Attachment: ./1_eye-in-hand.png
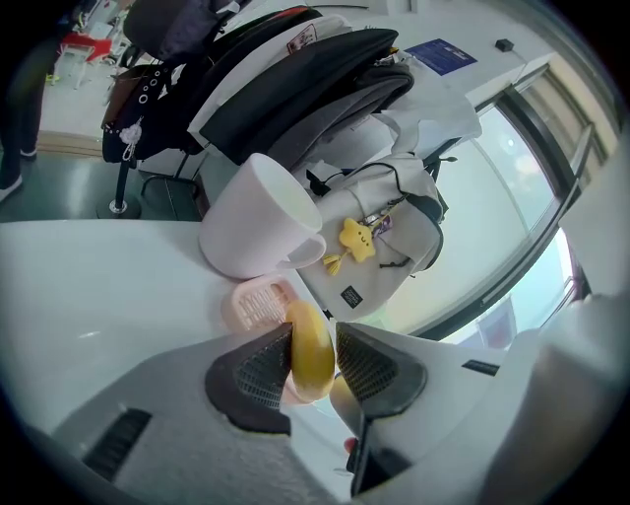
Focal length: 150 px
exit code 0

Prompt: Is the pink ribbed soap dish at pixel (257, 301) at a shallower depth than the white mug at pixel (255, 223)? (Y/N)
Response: N.

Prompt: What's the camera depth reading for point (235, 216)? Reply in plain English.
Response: Depth: 3.8 inches.

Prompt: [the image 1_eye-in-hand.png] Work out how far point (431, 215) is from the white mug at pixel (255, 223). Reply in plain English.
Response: ~14.7 inches

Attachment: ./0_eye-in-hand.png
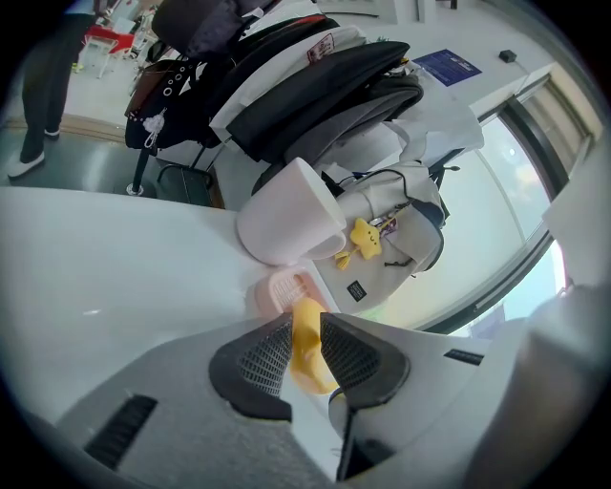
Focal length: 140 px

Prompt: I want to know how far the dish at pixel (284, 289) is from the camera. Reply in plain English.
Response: The dish at pixel (284, 289) sits about 5.7 inches away.

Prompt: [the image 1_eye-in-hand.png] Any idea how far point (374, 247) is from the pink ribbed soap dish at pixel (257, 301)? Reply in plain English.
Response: ~10.3 inches

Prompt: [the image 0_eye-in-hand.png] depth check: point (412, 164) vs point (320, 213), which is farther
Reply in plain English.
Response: The more distant is point (412, 164).

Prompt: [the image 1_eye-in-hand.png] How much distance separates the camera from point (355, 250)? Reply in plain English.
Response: 10.9 inches or so.

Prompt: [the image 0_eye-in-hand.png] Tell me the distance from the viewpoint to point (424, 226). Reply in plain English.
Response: Depth: 11.6 inches.

